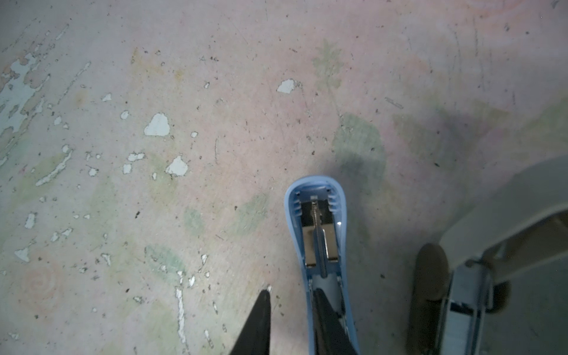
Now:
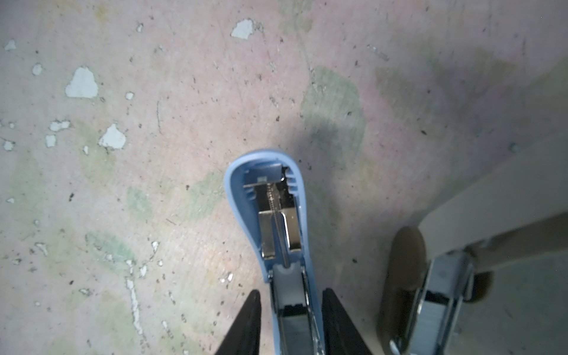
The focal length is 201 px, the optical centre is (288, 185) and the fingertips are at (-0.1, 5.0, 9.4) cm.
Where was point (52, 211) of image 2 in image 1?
[119, 226]
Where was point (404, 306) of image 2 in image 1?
[431, 318]
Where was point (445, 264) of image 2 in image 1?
[466, 276]
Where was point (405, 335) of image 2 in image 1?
[434, 346]
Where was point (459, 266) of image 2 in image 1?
[479, 278]
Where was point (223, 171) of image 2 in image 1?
[267, 194]
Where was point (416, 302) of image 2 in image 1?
[443, 312]
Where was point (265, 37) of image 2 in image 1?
[304, 92]
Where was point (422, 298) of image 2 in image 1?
[448, 308]
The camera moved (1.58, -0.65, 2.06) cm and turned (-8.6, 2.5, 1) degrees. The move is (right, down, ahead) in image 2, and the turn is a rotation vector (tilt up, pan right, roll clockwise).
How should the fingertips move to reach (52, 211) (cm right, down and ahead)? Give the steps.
Match in image 1: (119, 226)
Lens distortion: small
Without the rotation = (119, 226) rotated by (8.6, -2.5, -1) degrees = (108, 199)
Shift in x = 108 - 52 = 56 px
Pixels from centre = 108 - 288 = -180 px
Depth = (focal length * move right - pixels from centre * move ahead) / shift = (201 * 1.58 - (-180) * 2.06) / 56 = (317.58 - (-370.8)) / 56 = 688.38 / 56 = 12.3 cm
Right of the camera ~ -14.6 cm
Down from the camera ~ 1.5 cm
From the fingertips = (right, down, depth) - fingertips = (-14.6, 1.5, 12.3) - (-0.1, 5.0, 9.4) = (-14.5, -3.5, 2.9) cm
Would closing now pinch that exact spot? no
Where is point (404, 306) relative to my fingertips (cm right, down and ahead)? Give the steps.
Match in image 1: (431, 318)
Lens distortion: small
Without the rotation = (431, 318) rotated by (8.6, -2.5, -1) degrees = (410, 273)
Shift in y = 273 - 306 = -33 px
Pixels from centre = 273 - 185 = 88 px
Depth = (focal length * move down - pixels from centre * move ahead) / shift = (201 * (-0.65) - 88 * 2.06) / (-33) = (-130.65 - 181.28) / (-33) = -311.93 / (-33) = 9.5 cm
Right of the camera ~ 5.5 cm
Down from the camera ~ 5.3 cm
From the fingertips = (right, down, depth) - fingertips = (5.5, 5.3, 9.5) - (-0.1, 5.0, 9.4) = (5.6, 0.3, 0.1) cm
Would closing now pinch that exact spot? no
